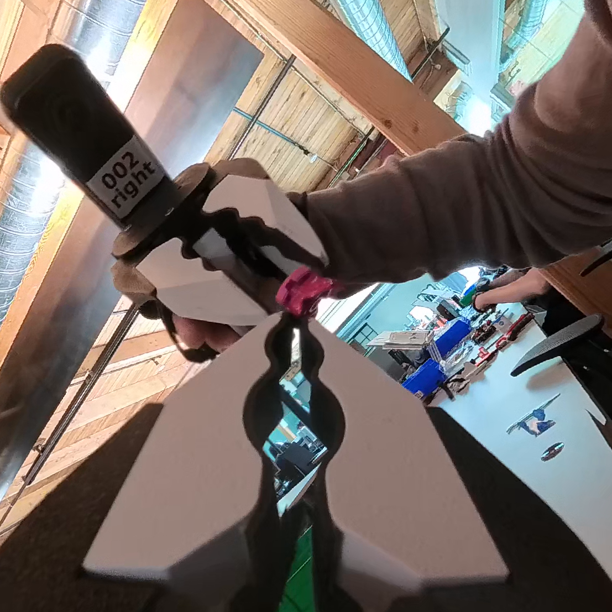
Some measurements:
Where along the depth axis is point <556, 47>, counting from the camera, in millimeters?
5298 millimeters or so.
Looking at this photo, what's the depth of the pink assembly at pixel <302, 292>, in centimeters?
Its depth is about 14.6 centimeters.
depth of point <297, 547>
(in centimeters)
65.1 centimeters, roughly.
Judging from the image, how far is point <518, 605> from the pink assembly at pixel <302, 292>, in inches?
I'd say 4.1 inches.
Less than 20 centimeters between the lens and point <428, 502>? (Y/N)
Y
